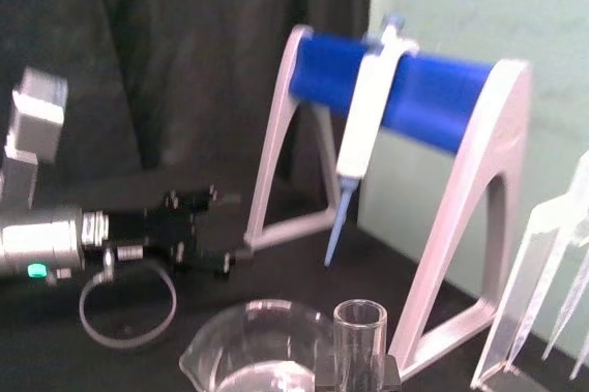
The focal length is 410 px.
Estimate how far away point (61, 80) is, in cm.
63.3
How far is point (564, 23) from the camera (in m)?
0.592
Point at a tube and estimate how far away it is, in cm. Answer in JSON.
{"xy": [360, 319], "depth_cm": 14.5}
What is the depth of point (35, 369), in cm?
38.1
